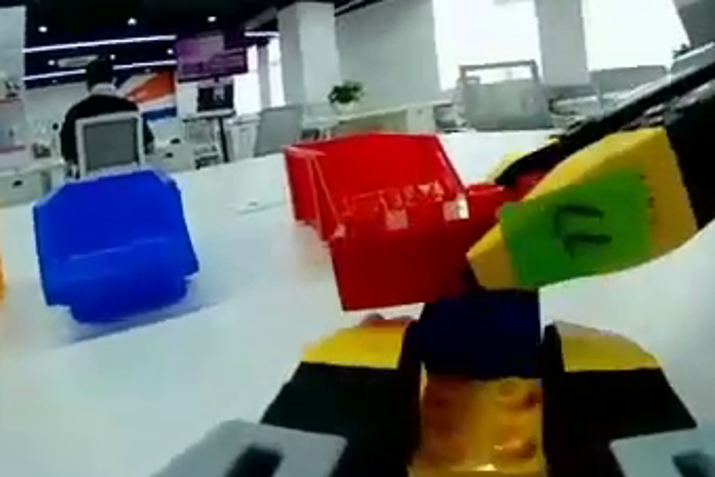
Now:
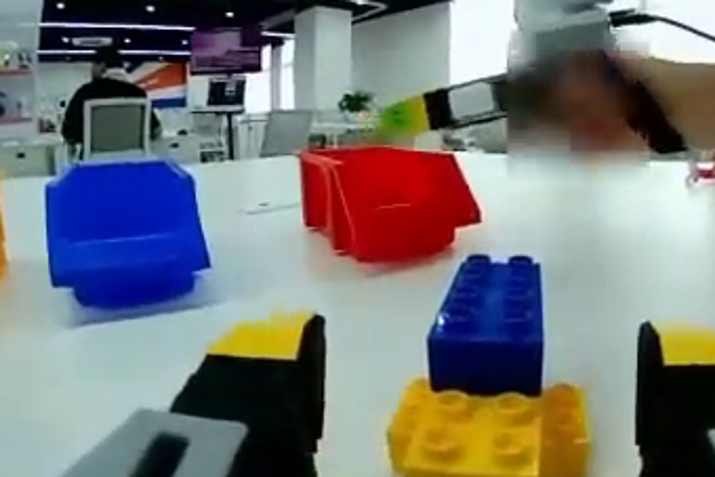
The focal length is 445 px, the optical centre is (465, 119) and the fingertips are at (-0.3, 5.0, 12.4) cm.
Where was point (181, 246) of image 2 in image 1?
[171, 253]
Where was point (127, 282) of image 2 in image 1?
[120, 294]
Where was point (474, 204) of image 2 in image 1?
[460, 185]
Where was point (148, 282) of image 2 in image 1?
[141, 292]
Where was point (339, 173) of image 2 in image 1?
[321, 164]
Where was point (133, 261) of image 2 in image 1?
[124, 272]
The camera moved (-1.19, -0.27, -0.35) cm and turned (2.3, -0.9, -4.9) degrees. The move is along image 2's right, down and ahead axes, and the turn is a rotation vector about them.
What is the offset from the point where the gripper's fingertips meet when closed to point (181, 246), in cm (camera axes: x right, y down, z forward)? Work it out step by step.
In image 1: (171, 253)
Lens distortion: too large to triangulate
Depth ≈ 23.2 cm
Right of the camera ≈ -18.0 cm
Down from the camera ≈ 8.1 cm
Offset = (right, down, depth) − fingertips = (-18.0, 8.1, 23.2) − (-0.3, 5.0, 12.4) = (-17.7, 3.1, 10.8) cm
Would the fingertips close on that exact spot? no
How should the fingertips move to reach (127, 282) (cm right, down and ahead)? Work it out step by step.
In image 1: (120, 294)
Lens distortion: too large to triangulate
Depth ≈ 20.2 cm
Right of the camera ≈ -20.9 cm
Down from the camera ≈ 10.1 cm
Offset = (right, down, depth) − fingertips = (-20.9, 10.1, 20.2) − (-0.3, 5.0, 12.4) = (-20.6, 5.1, 7.8) cm
Would the fingertips close on that exact spot? no
